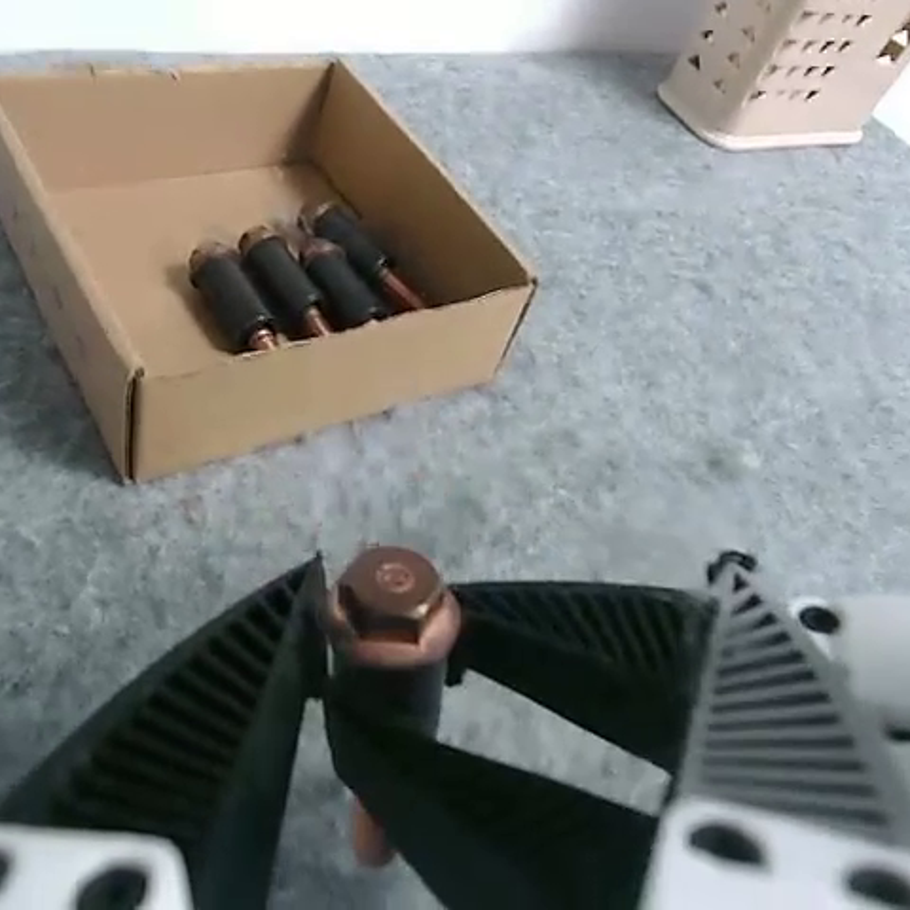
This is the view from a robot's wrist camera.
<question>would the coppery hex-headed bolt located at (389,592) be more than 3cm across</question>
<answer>No.</answer>
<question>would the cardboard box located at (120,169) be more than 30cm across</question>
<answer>No.</answer>
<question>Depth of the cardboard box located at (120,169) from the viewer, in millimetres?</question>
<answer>Depth: 356mm.</answer>
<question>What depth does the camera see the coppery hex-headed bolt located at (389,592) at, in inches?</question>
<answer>Its depth is about 4.7in.</answer>
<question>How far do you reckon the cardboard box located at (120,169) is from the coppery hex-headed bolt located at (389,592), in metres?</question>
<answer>They're about 0.293m apart.</answer>
